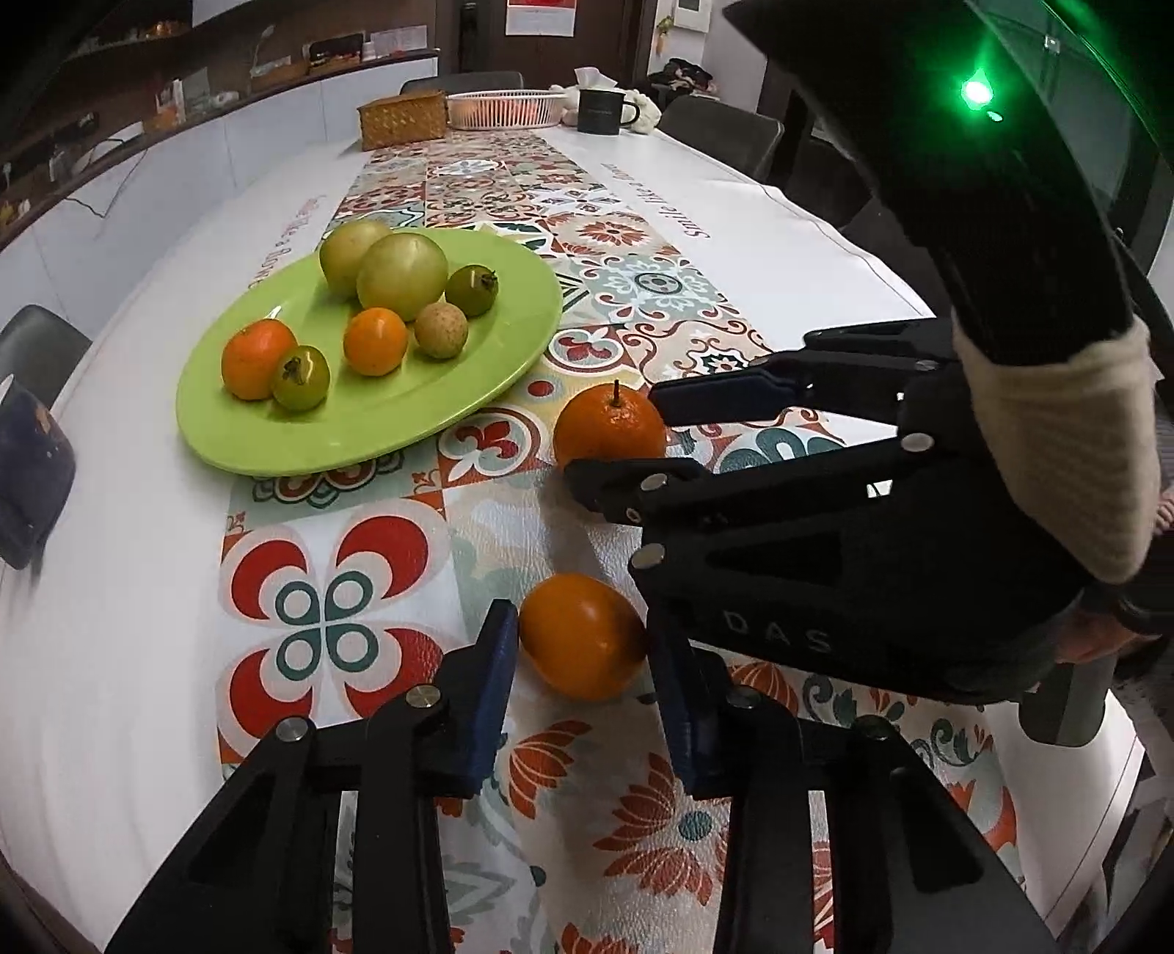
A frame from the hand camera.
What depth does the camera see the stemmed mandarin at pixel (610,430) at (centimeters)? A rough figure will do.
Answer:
15
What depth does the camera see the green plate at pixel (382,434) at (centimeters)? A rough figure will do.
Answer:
16
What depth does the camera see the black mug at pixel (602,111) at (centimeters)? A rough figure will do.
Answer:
61
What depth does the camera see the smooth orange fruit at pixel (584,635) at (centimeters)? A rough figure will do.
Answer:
11
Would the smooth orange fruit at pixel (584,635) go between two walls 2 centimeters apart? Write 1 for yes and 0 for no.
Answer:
0
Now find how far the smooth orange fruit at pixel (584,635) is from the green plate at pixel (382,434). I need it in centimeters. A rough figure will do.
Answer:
11
